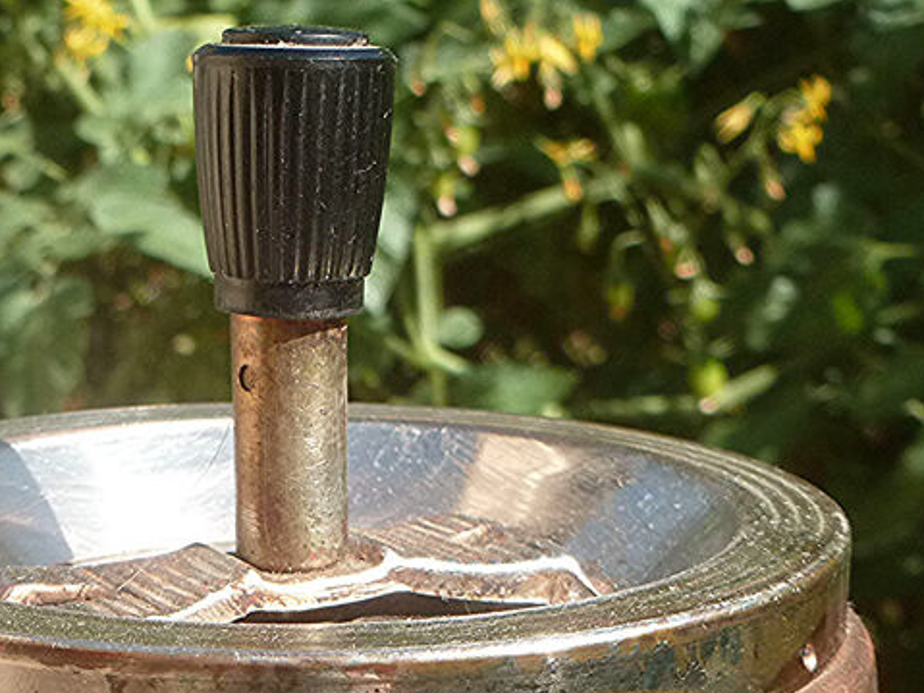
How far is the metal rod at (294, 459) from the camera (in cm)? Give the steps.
Endpoints: (288, 320), (288, 572)
Real span ≈ 2.9 cm
Apparent span = 572 - 320 = 252 px
Focal length ≈ 2220 px
Depth = focal length * real span / apparent span = 2220 * 2.9 / 252 = 25.5 cm
